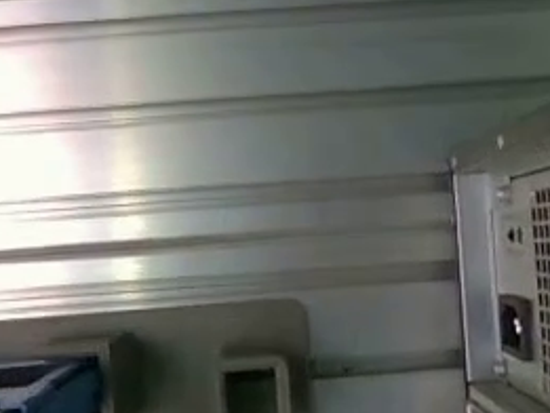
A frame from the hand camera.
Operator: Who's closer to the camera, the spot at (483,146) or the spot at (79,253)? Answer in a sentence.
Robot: The spot at (483,146) is closer to the camera.
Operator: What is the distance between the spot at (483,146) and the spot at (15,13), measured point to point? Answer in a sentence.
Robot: They're about 21.6 centimetres apart.
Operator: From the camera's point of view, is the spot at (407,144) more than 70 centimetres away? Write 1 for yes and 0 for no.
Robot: 0
